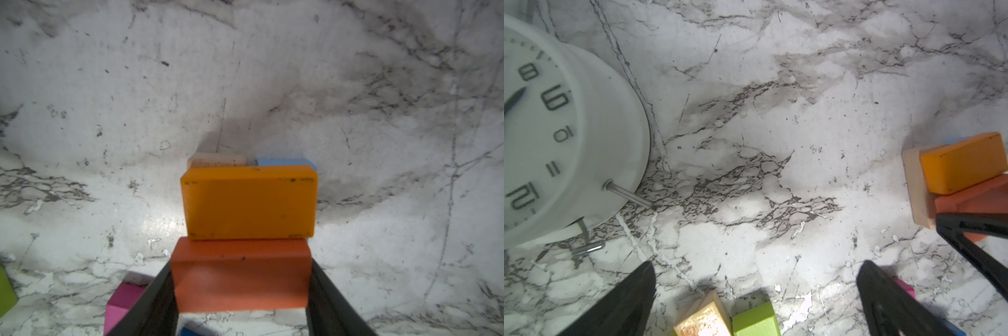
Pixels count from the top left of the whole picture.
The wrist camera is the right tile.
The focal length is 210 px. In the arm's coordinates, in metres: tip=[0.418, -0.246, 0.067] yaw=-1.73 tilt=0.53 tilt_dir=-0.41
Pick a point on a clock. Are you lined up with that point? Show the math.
Clock: pixel (530, 132)
Going straight down, the gripper lands at: (741, 232)
Offset right in the image ≈ -0.105 m
Offset up in the image ≈ 0.061 m
Image right, in the arm's axes = (cos(yaw), sin(yaw)) = (cos(-1.73), sin(-1.73)) = (-0.159, -0.987)
Image up, in the arm's axes = (-sin(yaw), cos(yaw)) = (0.987, -0.159)
Move = offset right · image right + offset up · image up = -0.105 · (-0.159, -0.987) + 0.061 · (0.987, -0.159) = (0.077, 0.094) m
Goal = tip + move = (0.418, -0.246) + (0.077, 0.094) = (0.495, -0.152) m
Length of the move = √(0.077² + 0.094²) = 0.122 m
Lined up (within 0.02 m)? 0.122 ≥ 0.02, so no
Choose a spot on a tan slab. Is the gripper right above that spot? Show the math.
Tan slab: pixel (915, 186)
Going straight down, the gripper lands at: (741, 232)
Offset right in the image ≈ 0.139 m
Offset up in the image ≈ 0.031 m
Image right, in the arm's axes = (cos(yaw), sin(yaw)) = (cos(-1.73), sin(-1.73)) = (-0.159, -0.987)
Image up, in the arm's axes = (-sin(yaw), cos(yaw)) = (0.987, -0.159)
Move = offset right · image right + offset up · image up = 0.139 · (-0.159, -0.987) + 0.031 · (0.987, -0.159) = (0.008, -0.142) m
Goal = tip + move = (0.418, -0.246) + (0.008, -0.142) = (0.426, -0.388) m
Length of the move = √(0.008² + (-0.142)²) = 0.142 m
Lined up (within 0.02 m)? 0.142 ≥ 0.02, so no
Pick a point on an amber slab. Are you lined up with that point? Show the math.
Amber slab: pixel (964, 163)
Going straight down, the gripper lands at: (741, 232)
Offset right in the image ≈ 0.156 m
Offset up in the image ≈ 0.048 m
Image right, in the arm's axes = (cos(yaw), sin(yaw)) = (cos(-1.73), sin(-1.73)) = (-0.159, -0.987)
Image up, in the arm's axes = (-sin(yaw), cos(yaw)) = (0.987, -0.159)
Move = offset right · image right + offset up · image up = 0.156 · (-0.159, -0.987) + 0.048 · (0.987, -0.159) = (0.023, -0.162) m
Goal = tip + move = (0.418, -0.246) + (0.023, -0.162) = (0.441, -0.408) m
Length of the move = √(0.023² + (-0.162)²) = 0.164 m
Lined up (within 0.02 m)? 0.164 ≥ 0.02, so no
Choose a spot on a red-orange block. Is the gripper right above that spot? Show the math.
Red-orange block: pixel (979, 200)
Going straight down, the gripper lands at: (741, 232)
Offset right in the image ≈ 0.160 m
Offset up in the image ≈ 0.025 m
Image right, in the arm's axes = (cos(yaw), sin(yaw)) = (cos(-1.73), sin(-1.73)) = (-0.159, -0.987)
Image up, in the arm's axes = (-sin(yaw), cos(yaw)) = (0.987, -0.159)
Move = offset right · image right + offset up · image up = 0.160 · (-0.159, -0.987) + 0.025 · (0.987, -0.159) = (-0.001, -0.162) m
Goal = tip + move = (0.418, -0.246) + (-0.001, -0.162) = (0.417, -0.408) m
Length of the move = √((-0.001)² + (-0.162)²) = 0.162 m
Lined up (within 0.02 m)? 0.162 ≥ 0.02, so no
